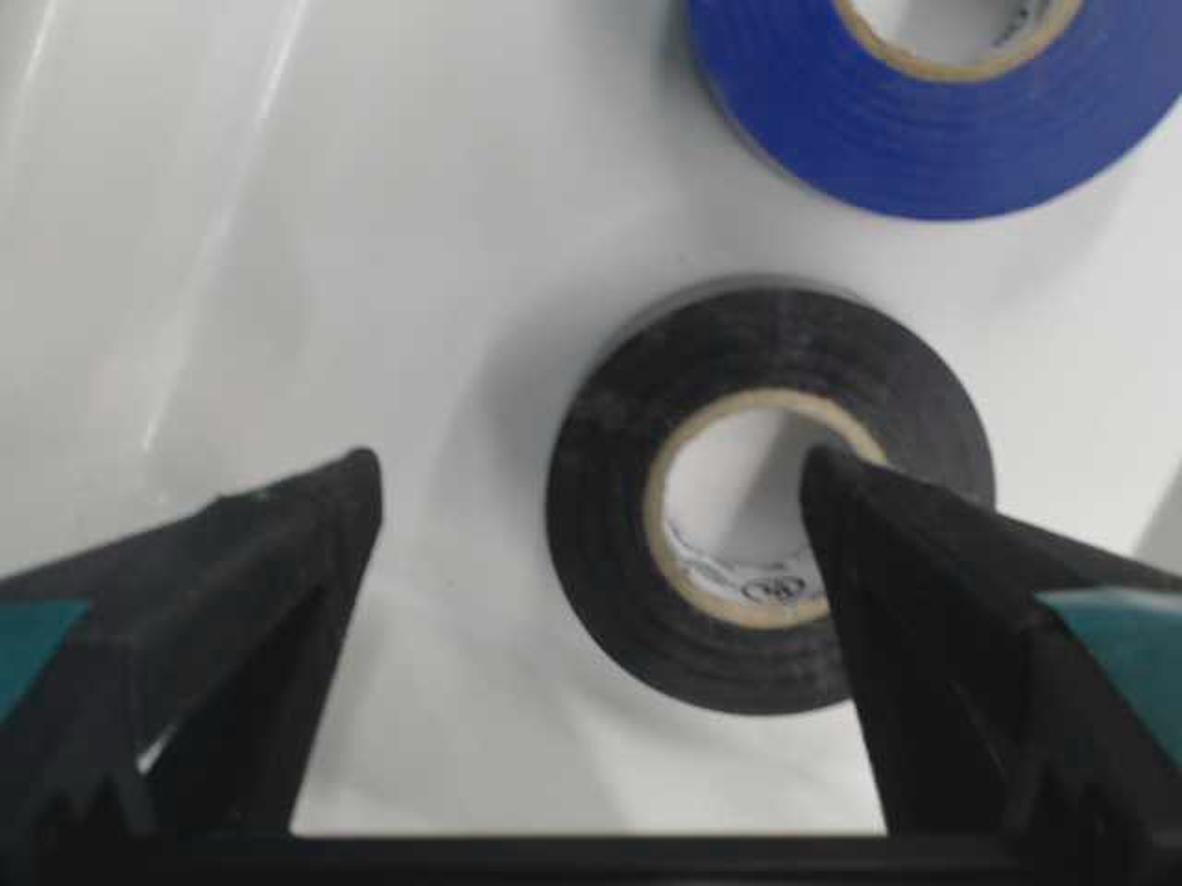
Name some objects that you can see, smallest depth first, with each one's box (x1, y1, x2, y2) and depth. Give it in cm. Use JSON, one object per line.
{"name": "blue electrical tape roll", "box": [687, 0, 1182, 220], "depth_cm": 16.7}
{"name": "black electrical tape roll", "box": [547, 279, 994, 714], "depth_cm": 18.2}

